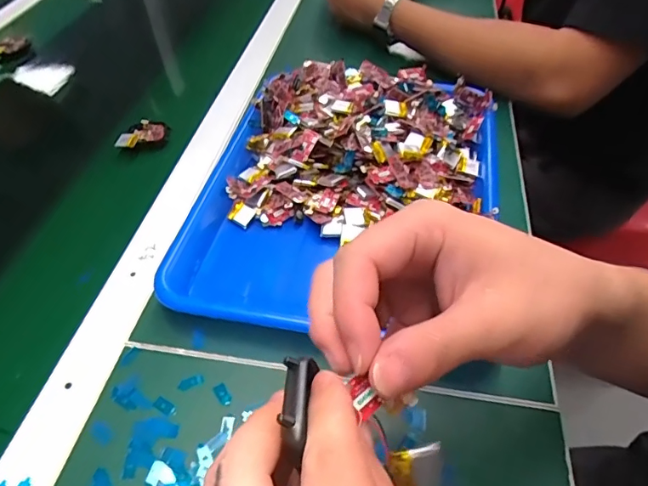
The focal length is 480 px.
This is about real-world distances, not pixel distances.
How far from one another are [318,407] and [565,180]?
715 mm

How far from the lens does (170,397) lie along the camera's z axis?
32.1 cm

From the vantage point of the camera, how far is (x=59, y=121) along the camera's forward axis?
1.234 m

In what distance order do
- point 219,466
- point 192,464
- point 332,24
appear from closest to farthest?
point 219,466, point 192,464, point 332,24

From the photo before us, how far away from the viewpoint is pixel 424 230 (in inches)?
7.72

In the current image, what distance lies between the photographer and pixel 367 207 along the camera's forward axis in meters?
0.415

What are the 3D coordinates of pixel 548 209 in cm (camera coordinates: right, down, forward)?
(35.9, -5.4, 76.8)

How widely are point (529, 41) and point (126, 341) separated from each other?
0.466 m

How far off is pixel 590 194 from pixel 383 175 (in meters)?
0.502

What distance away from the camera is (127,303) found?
37.1 centimetres

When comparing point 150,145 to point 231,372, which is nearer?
point 231,372

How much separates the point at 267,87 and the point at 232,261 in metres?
0.190

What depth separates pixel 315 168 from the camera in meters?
0.441

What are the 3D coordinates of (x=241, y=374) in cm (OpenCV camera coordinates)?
(-5.7, 9.1, 33.2)

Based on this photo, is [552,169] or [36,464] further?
[552,169]

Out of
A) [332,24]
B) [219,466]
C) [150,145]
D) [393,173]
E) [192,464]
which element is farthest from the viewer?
[332,24]

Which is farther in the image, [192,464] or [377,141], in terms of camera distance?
[377,141]

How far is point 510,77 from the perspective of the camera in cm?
51.6

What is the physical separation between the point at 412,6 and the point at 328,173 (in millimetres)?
264

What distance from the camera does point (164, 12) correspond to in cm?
121.8

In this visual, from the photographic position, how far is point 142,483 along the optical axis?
285 mm

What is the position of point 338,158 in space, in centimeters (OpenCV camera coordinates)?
(1.3, -7.8, 44.2)

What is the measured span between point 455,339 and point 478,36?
0.442 metres
